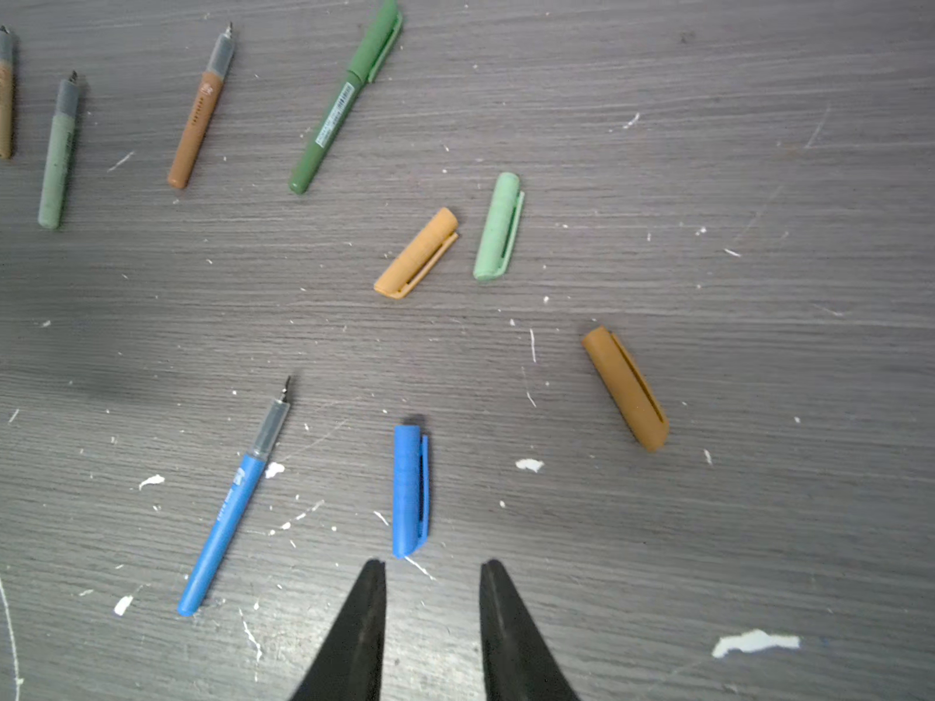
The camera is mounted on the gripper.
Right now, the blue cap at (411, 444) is 10.3 centimetres from the gripper tips.
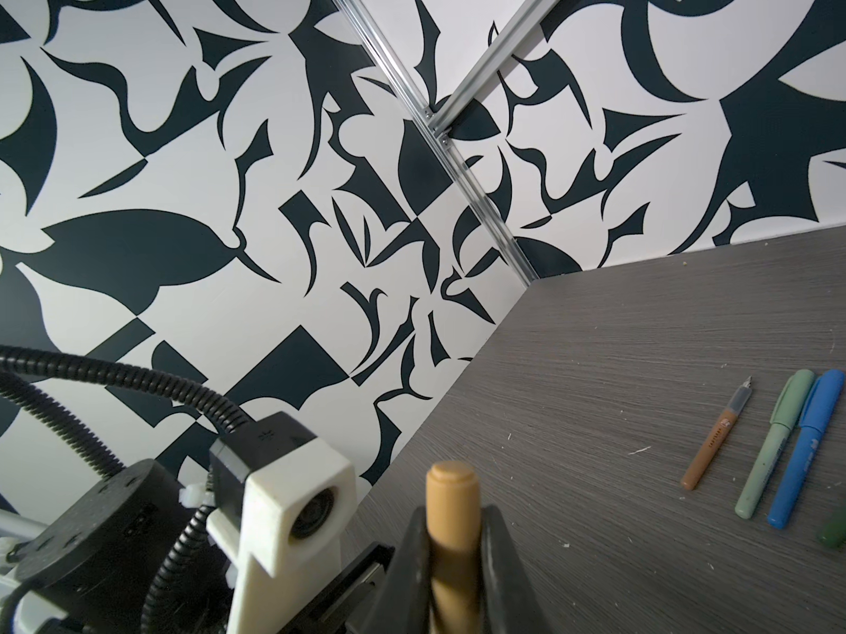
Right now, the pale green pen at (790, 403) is 34.9 centimetres from the gripper tips.
